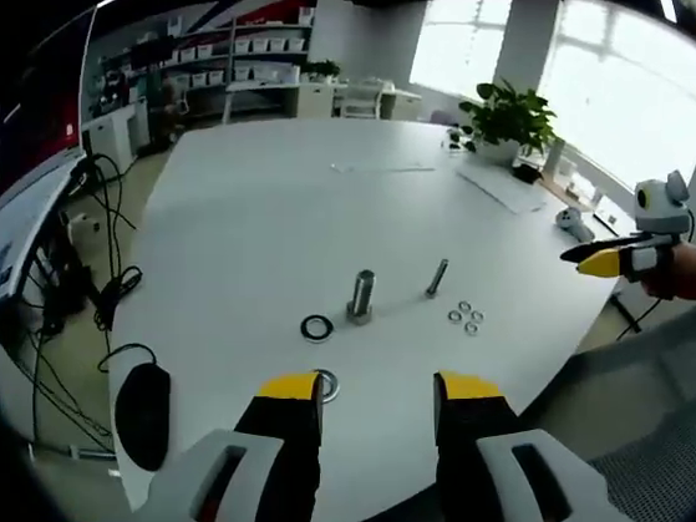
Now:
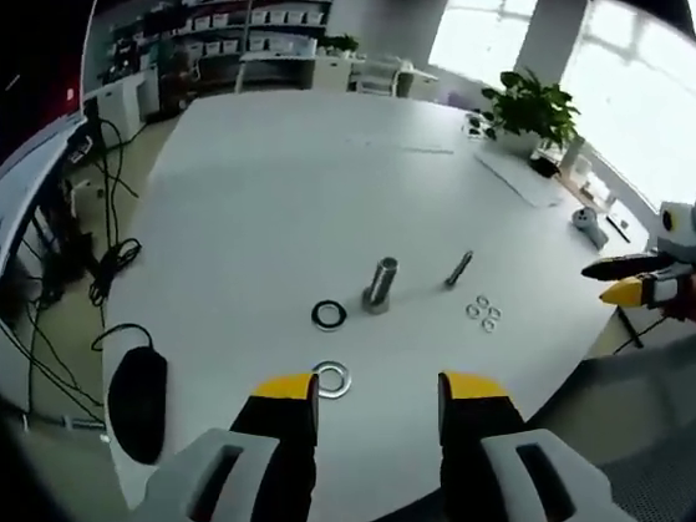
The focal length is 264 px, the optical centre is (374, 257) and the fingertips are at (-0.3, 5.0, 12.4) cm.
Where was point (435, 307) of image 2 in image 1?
[417, 315]
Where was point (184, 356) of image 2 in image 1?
[186, 372]
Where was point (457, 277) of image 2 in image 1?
[437, 285]
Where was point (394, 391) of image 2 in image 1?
[382, 396]
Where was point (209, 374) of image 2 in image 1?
[210, 386]
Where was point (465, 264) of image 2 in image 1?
[442, 272]
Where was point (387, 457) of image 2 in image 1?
[383, 459]
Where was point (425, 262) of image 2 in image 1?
[404, 273]
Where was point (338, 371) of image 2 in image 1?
[326, 379]
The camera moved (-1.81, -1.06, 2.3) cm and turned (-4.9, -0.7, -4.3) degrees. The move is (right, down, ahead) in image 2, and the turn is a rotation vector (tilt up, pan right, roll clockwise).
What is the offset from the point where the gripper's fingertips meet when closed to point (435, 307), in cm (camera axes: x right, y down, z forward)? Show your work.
In image 1: (417, 315)
Lens distortion: small
Corrected for the turn = (417, 315) rotated by (4.9, 0.7, 4.3) degrees = (416, 295)
Parallax in x = 416 − 435 = -19 px
Pixels from centre = 416 − 374 = 42 px
Depth = (focal length × move right − pixels from centre × move ahead) / parallax = (264 × (-1.81) − 42 × 2.3) / (-19) = (-477.84 − 96.6) / (-19) = -574.44 / (-19) = 30.2 cm
Right of the camera ≈ 7.2 cm
Down from the camera ≈ 5.9 cm
From the fingertips = (right, down, depth) − fingertips = (7.2, 5.9, 30.2) − (-0.3, 5.0, 12.4) = (7.5, 0.9, 17.8) cm
Would the fingertips close on that exact spot? no
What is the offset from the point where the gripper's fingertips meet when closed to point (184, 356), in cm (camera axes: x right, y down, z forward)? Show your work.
In image 1: (186, 372)
Lens distortion: noticeable, but triangulation still works here
Corrected for the turn = (186, 372) rotated by (4.9, 0.7, 4.3) degrees = (189, 332)
Parallax in y = 332 − 356 = -24 px
Pixels from centre = 332 − 257 = 75 px
Depth = (focal length × move down − pixels from centre × move ahead) / parallax = (264 × (-1.06) − 75 × 2.3) / (-24) = (-279.84 − 172.5) / (-24) = -452.34 / (-24) = 18.8 cm
Right of the camera ≈ -17.9 cm
Down from the camera ≈ 9.4 cm
From the fingertips = (right, down, depth) − fingertips = (-17.9, 9.4, 18.8) − (-0.3, 5.0, 12.4) = (-17.6, 4.4, 6.4) cm
Would the fingertips close on that exact spot? no
